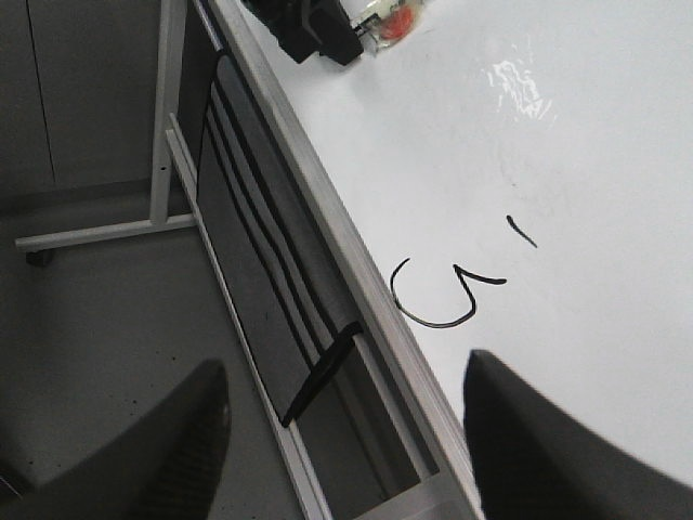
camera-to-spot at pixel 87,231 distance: 1213mm
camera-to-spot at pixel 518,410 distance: 87mm
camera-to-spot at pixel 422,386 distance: 351mm
